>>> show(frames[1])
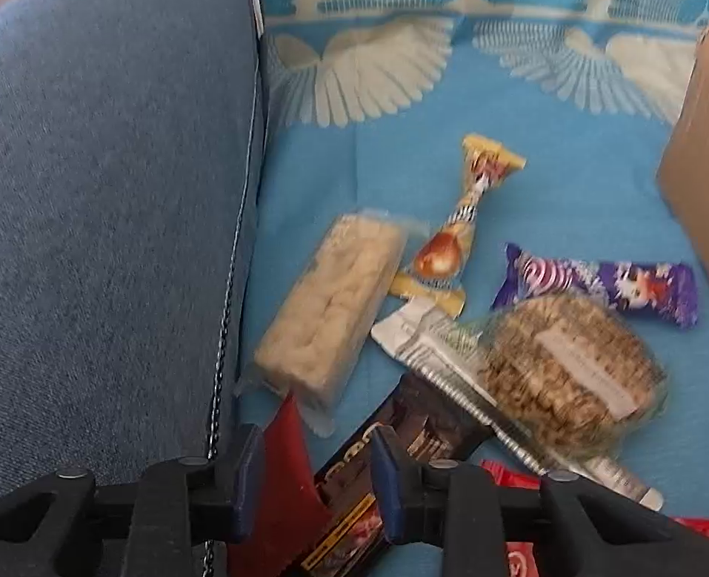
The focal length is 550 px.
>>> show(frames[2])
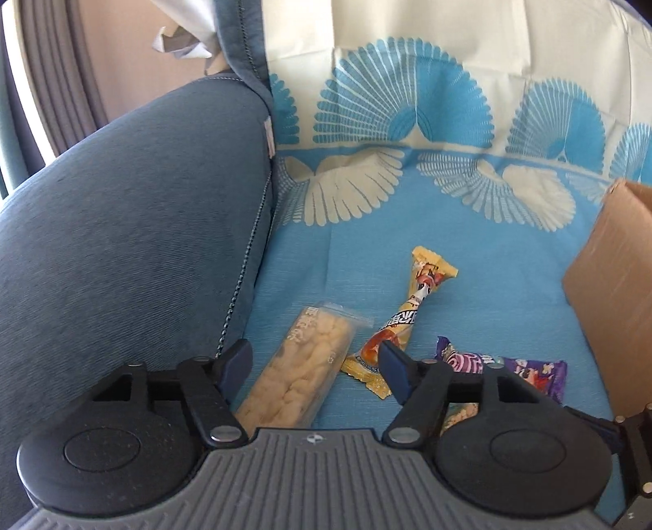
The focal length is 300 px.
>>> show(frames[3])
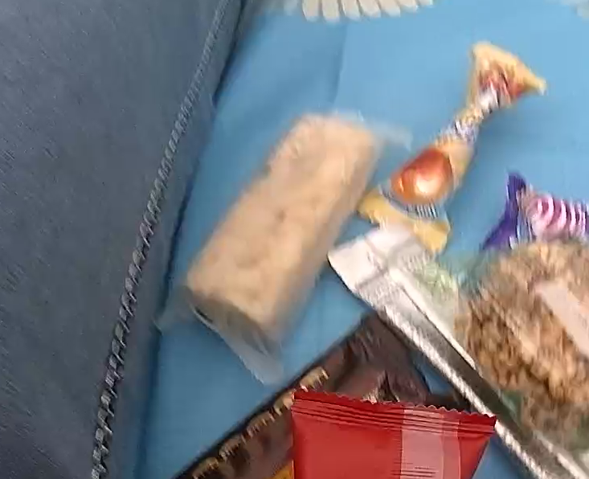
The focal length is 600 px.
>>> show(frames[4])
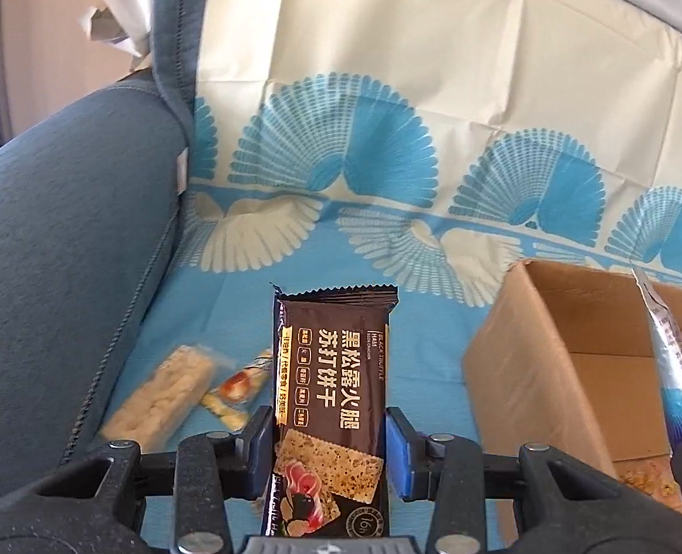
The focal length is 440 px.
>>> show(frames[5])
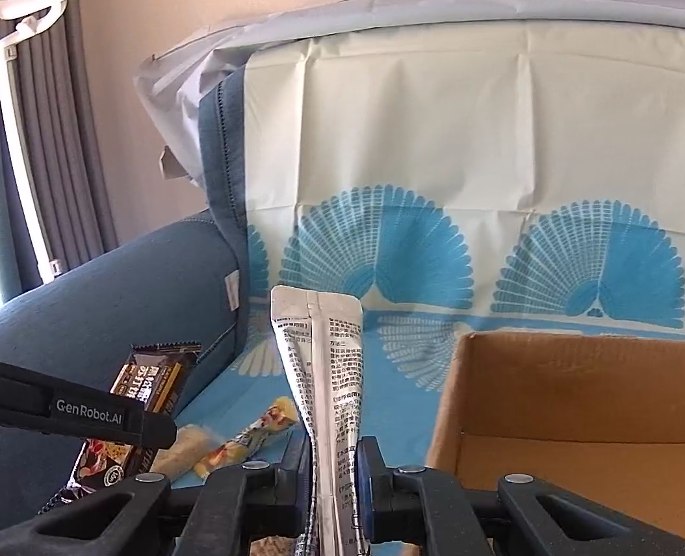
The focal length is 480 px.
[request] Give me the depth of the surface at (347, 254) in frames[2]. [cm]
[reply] 29.4 centimetres
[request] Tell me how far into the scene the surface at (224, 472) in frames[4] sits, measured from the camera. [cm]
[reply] 9.1 centimetres
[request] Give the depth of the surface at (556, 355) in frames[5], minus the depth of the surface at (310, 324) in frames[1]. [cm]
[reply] 9.0 centimetres
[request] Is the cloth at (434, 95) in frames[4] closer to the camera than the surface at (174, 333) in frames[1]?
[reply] no
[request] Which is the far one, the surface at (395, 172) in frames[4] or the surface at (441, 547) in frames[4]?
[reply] the surface at (395, 172) in frames[4]
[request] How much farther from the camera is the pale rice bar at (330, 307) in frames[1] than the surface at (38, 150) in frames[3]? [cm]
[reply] 12.8 centimetres
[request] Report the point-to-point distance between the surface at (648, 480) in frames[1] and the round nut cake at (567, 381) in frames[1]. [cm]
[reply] 7.0 centimetres
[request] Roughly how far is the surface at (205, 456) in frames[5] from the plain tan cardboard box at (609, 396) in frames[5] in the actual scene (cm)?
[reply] 36.8 centimetres
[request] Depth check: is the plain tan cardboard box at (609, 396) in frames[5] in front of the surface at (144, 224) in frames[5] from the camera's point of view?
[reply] yes
